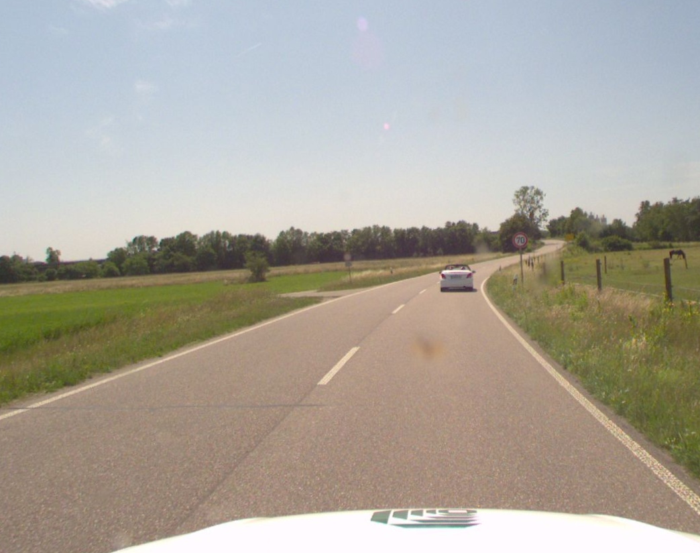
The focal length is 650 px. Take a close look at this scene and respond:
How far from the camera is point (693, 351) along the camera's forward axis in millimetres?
9398

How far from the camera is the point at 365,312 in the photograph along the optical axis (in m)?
21.1

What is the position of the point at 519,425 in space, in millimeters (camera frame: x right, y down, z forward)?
(1628, 1402, 6067)

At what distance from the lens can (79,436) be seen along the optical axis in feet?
21.3

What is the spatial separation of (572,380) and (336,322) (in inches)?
405

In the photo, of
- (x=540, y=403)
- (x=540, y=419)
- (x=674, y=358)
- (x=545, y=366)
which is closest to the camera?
(x=540, y=419)

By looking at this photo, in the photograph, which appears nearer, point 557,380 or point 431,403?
point 431,403

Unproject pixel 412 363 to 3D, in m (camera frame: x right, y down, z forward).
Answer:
(1.01, 1.34, 10.06)

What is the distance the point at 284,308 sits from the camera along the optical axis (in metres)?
22.7

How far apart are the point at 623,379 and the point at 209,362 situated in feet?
22.6

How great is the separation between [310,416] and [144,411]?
1.89 m

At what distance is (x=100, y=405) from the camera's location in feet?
26.0

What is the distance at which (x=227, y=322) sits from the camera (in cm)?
1778

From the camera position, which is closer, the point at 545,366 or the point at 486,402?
the point at 486,402

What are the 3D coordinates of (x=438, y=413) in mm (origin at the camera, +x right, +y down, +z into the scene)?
(944, 1409, 6723)

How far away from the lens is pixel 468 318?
58.7ft

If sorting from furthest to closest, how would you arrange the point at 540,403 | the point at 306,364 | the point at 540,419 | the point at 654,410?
the point at 306,364
the point at 540,403
the point at 540,419
the point at 654,410

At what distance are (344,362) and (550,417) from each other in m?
4.61

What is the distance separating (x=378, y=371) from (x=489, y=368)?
5.37 ft

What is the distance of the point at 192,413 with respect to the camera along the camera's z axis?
728cm

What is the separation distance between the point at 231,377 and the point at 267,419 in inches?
111

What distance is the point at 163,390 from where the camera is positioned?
8.69 m

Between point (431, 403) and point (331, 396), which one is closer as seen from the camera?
point (431, 403)
